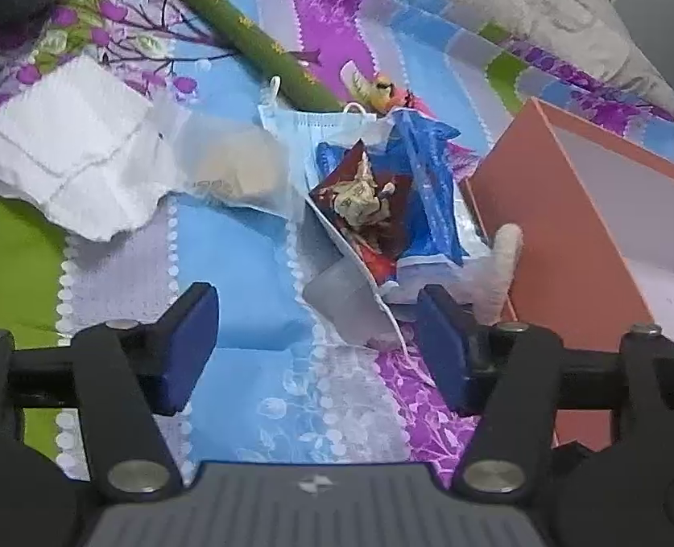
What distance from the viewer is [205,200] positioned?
0.355 m

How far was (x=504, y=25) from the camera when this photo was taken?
2.318ft

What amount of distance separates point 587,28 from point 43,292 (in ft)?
2.982

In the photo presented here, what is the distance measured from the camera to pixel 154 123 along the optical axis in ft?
1.157

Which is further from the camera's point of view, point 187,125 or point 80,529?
point 187,125

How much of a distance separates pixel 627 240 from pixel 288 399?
1.319 feet

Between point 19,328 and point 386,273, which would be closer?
point 19,328

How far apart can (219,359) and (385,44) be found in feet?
1.377

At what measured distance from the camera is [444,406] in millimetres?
338

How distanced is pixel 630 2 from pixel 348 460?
206.7 cm

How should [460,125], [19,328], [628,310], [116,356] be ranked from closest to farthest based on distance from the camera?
[116,356] → [19,328] → [628,310] → [460,125]

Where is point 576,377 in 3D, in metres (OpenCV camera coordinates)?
(0.040, 0.019, 0.096)

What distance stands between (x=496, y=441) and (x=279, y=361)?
248mm

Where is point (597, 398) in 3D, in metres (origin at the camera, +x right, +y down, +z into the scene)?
(0.044, 0.023, 0.095)

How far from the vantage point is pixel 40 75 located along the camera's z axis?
0.339m

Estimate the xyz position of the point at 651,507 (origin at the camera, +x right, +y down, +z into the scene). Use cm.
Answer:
(3.4, 2.7, 5.6)

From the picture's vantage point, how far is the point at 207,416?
0.275 meters

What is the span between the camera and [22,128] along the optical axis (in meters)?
0.305

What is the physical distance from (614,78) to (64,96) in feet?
2.674

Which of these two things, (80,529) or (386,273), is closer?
(80,529)

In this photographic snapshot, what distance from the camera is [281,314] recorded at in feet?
1.080

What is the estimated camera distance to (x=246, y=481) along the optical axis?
0.064m

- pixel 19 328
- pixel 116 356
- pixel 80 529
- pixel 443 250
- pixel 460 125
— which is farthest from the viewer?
pixel 460 125
